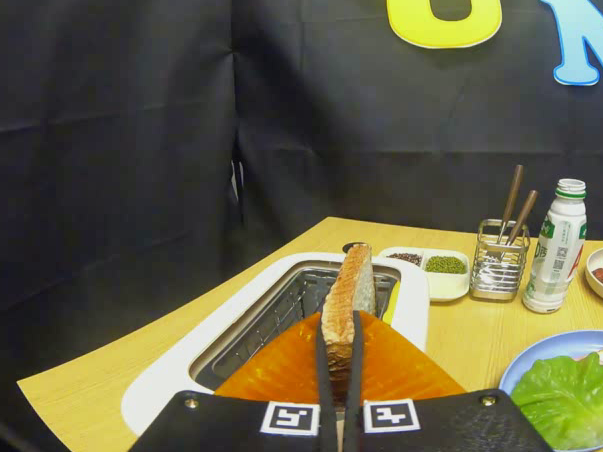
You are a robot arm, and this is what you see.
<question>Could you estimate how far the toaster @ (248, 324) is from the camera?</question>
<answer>approx. 0.186 metres</answer>
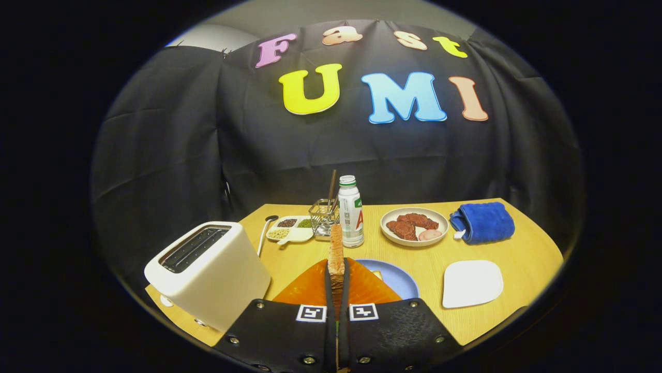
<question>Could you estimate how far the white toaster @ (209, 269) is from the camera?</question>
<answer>approx. 0.135 metres</answer>
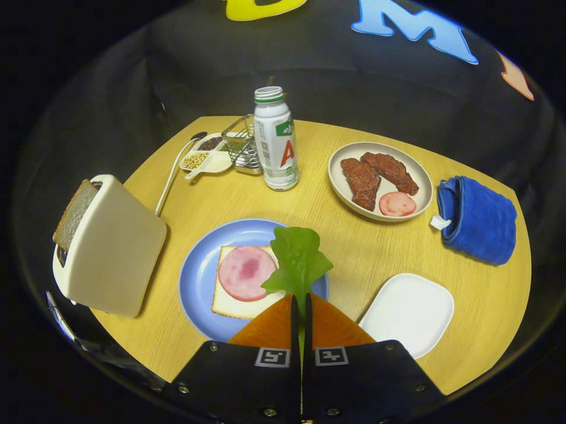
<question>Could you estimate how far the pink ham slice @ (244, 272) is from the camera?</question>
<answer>approx. 0.229 metres</answer>
